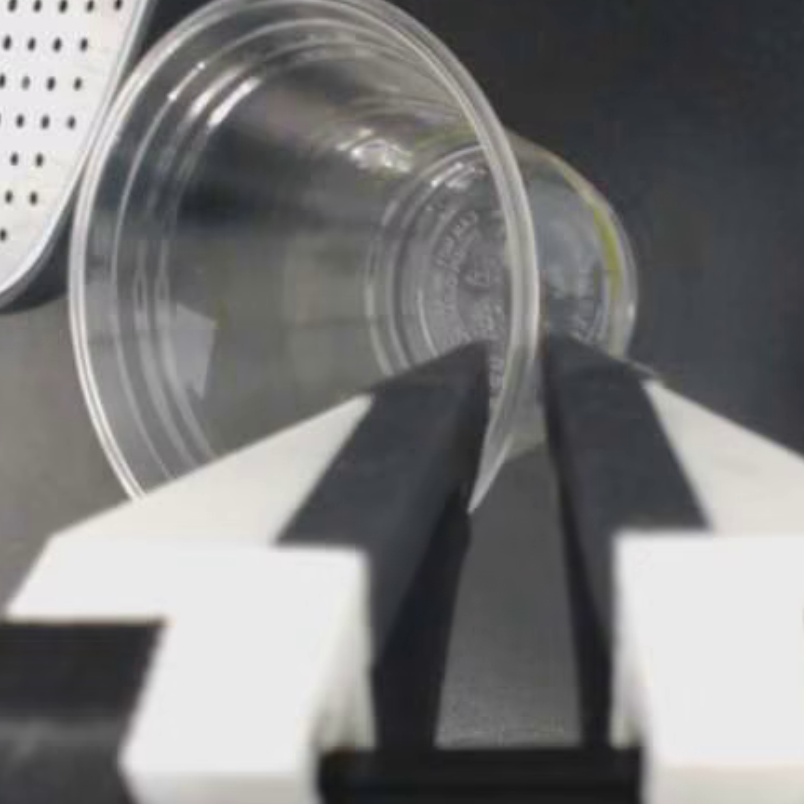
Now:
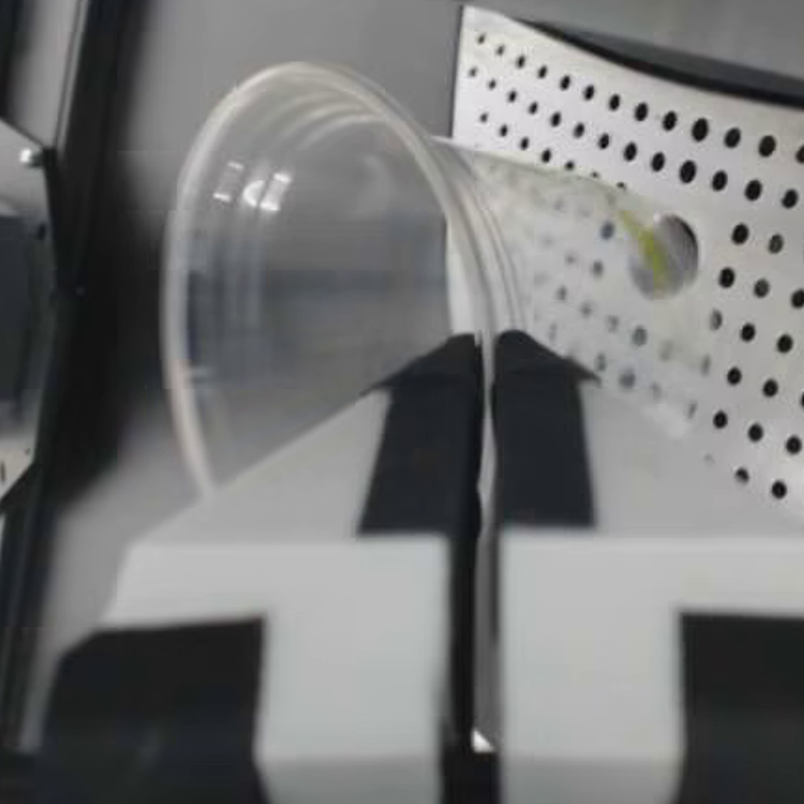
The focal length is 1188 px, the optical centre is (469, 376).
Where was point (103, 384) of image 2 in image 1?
out of view
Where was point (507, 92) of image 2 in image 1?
out of view
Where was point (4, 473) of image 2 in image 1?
out of view
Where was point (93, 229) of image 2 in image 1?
out of view
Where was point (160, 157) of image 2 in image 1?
out of view
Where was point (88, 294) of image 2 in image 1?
out of view
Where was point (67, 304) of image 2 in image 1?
out of view
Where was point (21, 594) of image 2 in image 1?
out of view
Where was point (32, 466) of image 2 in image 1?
out of view
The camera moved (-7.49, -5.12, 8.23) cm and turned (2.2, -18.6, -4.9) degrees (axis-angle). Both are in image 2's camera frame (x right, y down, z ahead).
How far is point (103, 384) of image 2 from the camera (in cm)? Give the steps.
Same point in image 1: out of view, so can't triangulate
Estimated depth ≈ 57.2 cm
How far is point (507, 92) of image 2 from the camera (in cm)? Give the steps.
Same point in image 1: out of view, so can't triangulate
Estimated depth ≈ 28.1 cm
